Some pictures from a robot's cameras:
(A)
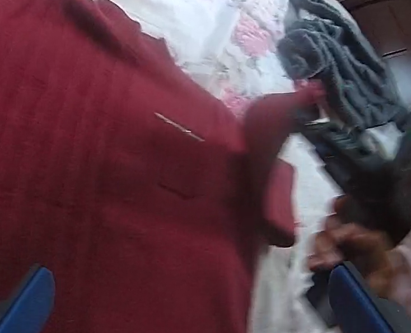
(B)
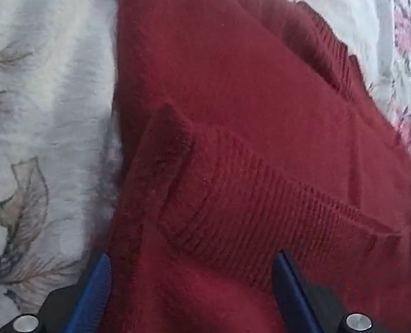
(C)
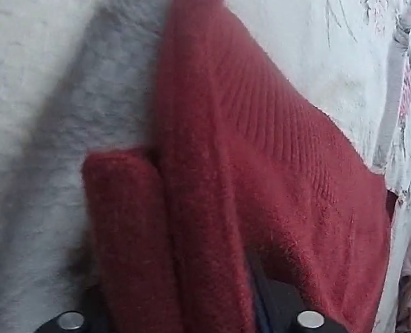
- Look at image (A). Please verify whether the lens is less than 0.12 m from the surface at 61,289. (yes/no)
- No.
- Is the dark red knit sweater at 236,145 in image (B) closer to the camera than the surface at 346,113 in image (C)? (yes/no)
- Yes.
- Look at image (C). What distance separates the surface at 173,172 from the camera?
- 0.093 m.
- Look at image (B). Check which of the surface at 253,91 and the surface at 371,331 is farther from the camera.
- The surface at 253,91.
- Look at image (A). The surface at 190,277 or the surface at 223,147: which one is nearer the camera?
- The surface at 190,277.
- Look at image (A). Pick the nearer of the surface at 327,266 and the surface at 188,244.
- The surface at 327,266.
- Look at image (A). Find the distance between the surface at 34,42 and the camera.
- 0.312 m.
